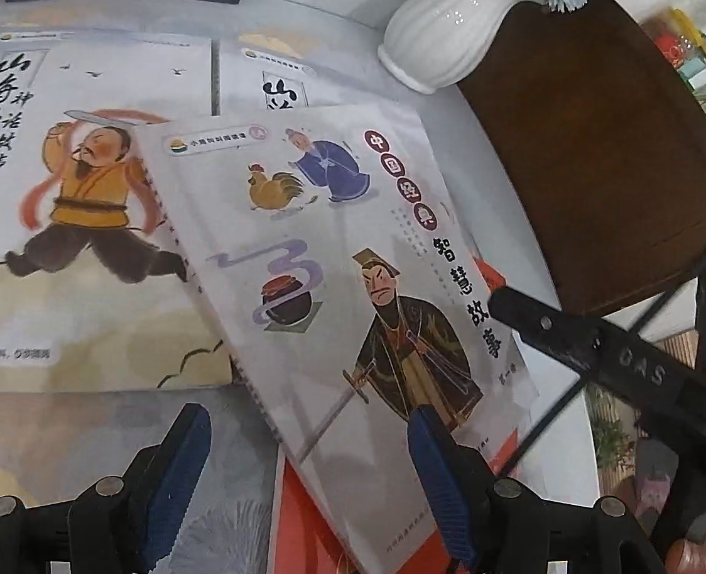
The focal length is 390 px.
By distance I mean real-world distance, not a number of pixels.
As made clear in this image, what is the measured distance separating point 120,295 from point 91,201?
0.147 feet

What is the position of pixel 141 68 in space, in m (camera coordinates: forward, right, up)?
(0.170, -0.115, 0.128)

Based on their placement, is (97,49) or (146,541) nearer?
(146,541)

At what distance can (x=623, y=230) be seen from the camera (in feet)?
1.002

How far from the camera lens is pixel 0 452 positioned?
0.080 meters

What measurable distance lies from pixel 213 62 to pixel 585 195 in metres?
0.349

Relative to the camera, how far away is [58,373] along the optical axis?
10.2 centimetres

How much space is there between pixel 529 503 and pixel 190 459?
84 millimetres

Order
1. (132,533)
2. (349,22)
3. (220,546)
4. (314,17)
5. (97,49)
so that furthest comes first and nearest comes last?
(349,22)
(314,17)
(97,49)
(220,546)
(132,533)

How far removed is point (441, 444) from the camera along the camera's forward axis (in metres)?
0.090

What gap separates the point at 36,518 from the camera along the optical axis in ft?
0.167

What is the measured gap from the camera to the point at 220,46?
0.697 ft

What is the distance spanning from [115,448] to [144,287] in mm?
61

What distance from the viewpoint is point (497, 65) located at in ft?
1.246

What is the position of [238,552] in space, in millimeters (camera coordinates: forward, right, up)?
(115, -40, -100)

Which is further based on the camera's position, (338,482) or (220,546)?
(338,482)

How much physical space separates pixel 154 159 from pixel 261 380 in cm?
10.3

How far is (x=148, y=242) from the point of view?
0.137 m

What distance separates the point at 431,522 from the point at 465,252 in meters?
0.160

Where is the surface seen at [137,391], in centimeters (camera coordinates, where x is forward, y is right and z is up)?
(11.8, -7.6, -3.7)

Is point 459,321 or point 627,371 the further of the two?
point 459,321

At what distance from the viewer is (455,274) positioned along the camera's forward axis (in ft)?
0.731

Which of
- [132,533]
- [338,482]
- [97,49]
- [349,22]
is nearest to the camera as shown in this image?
[132,533]
